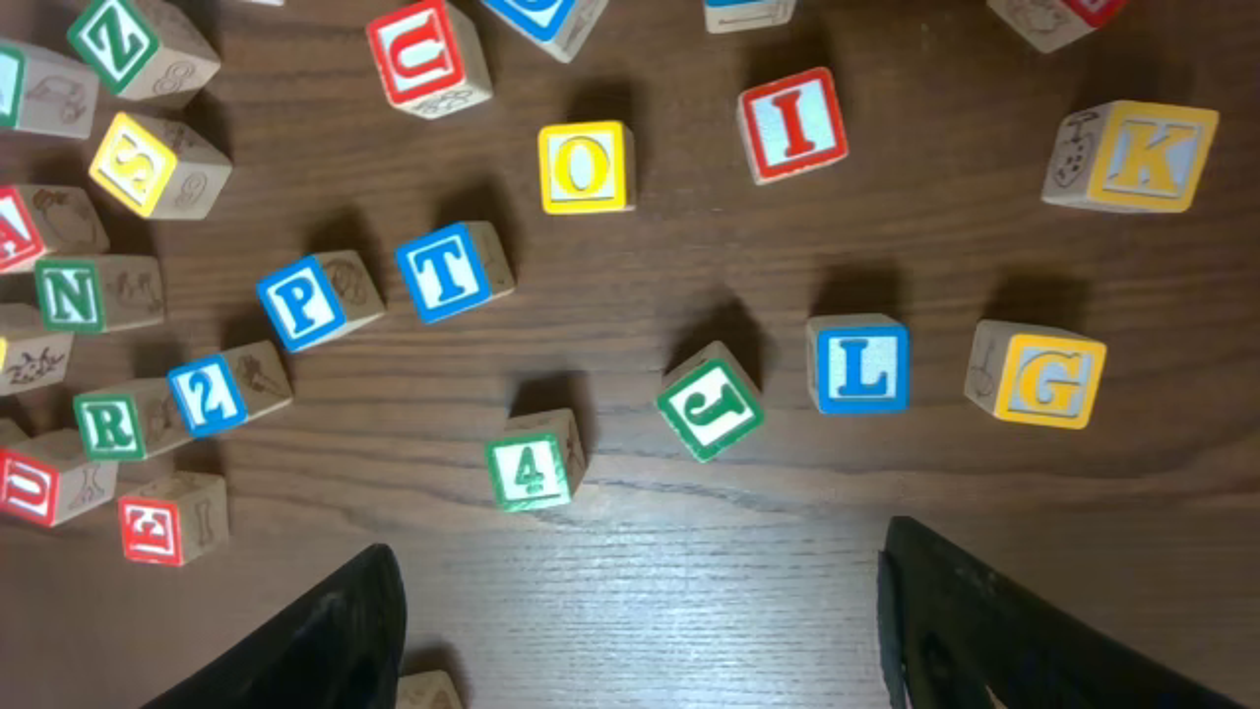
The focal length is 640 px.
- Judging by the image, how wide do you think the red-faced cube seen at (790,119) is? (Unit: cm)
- Maybe 3.2 centimetres.
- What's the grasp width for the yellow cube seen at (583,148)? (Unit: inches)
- About 1.3 inches.
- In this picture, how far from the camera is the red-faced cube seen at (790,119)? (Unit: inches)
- I'd estimate 8.2 inches.
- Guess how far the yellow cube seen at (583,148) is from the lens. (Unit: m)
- Estimated at 0.220 metres.
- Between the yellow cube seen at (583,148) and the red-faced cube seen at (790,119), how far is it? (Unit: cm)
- About 6.9 centimetres apart.
